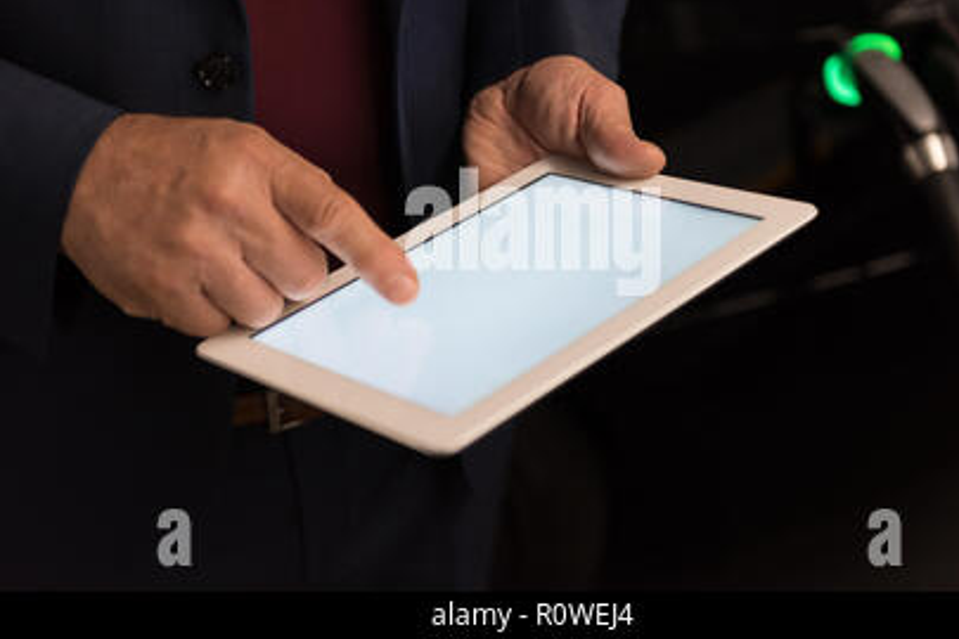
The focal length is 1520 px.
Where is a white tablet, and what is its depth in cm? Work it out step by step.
Position in the image: (505, 301)
Edge pixels: (226, 368), (813, 207)
Size in pixels = sqrt((813 - 226)**2 + (368 - 207)**2) = 609 px
Physical size ~ 22.7 cm
Depth = focal length * physical size / size in pixels = 1520 * 22.7 / 609 = 56.7 cm
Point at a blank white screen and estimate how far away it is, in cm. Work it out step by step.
Position in the image: (500, 299)
Edge pixels: (282, 351), (756, 218)
Size in pixels = sqrt((756 - 282)**2 + (351 - 218)**2) = 492 px
Physical size ~ 18.1 cm
Depth = focal length * physical size / size in pixels = 1520 * 18.1 / 492 = 55.9 cm
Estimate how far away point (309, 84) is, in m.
0.632
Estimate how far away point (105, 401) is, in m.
0.644
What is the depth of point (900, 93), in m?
0.698
